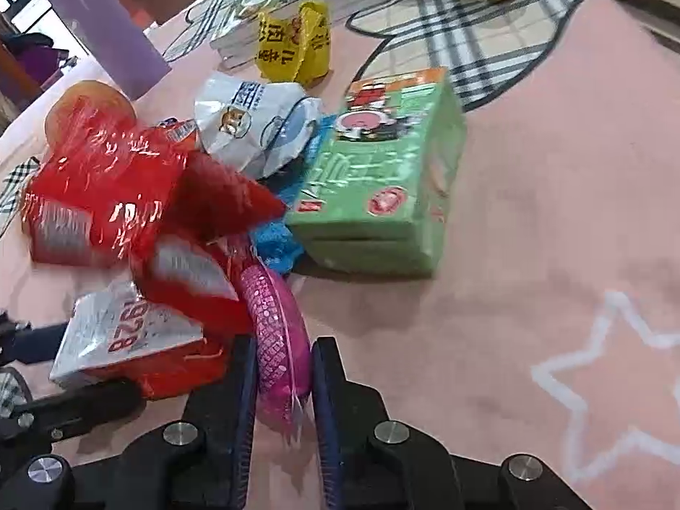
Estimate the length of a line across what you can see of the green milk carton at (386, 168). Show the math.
Actual size: about 5.2 cm
Endpoints: (319, 155), (452, 181)
Size in pixels = sqrt((452 - 319)^2 + (181 - 155)^2) = 136 px
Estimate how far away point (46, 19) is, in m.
3.247
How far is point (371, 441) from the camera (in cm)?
7.7
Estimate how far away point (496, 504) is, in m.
0.062
